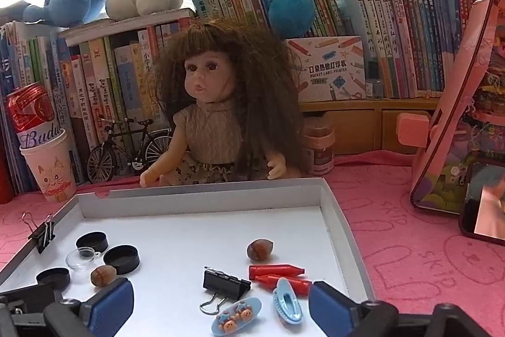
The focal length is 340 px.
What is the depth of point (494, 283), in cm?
21.6
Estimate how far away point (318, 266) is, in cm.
27.9
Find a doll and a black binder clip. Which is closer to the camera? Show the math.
Doll: pixel (227, 90), depth ≈ 38.6 cm
Black binder clip: pixel (229, 286), depth ≈ 25.4 cm
Depths: 25.4 < 38.6
Closer: black binder clip
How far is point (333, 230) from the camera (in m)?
0.308
